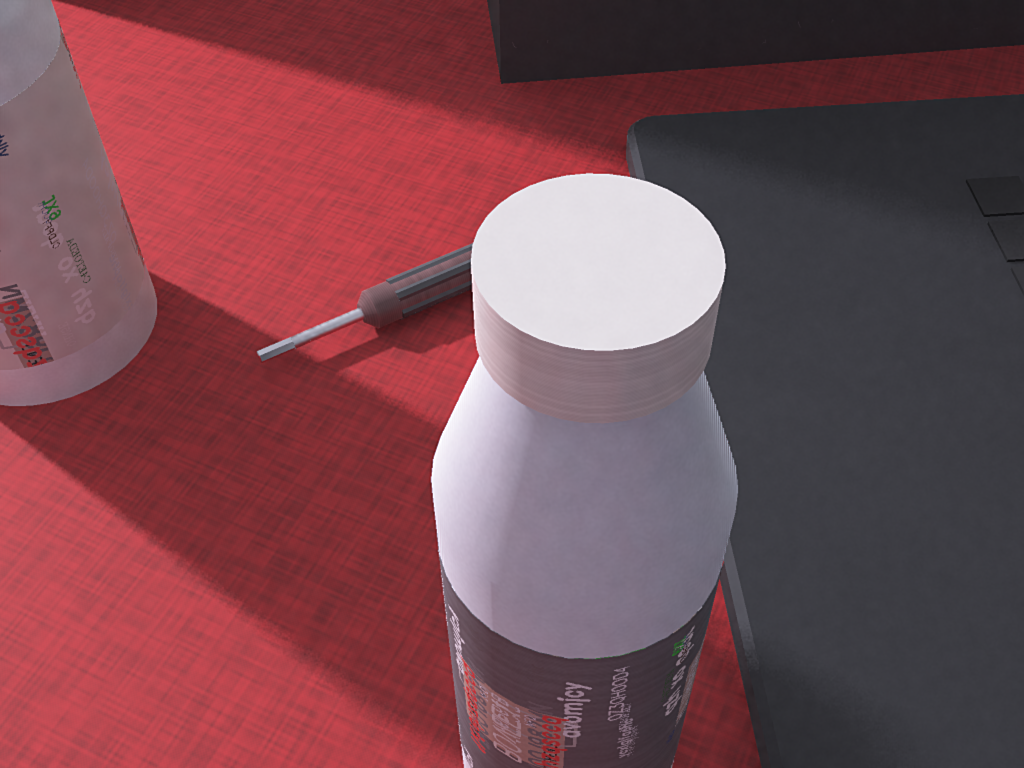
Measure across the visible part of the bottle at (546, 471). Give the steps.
Actual size ≈ 4.3 cm
Opposite edges: (432, 471), (735, 471)
Size in the image = 735 − 432 = 303 px
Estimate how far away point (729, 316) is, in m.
0.311
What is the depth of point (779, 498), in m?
0.273
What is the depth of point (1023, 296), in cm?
31.5
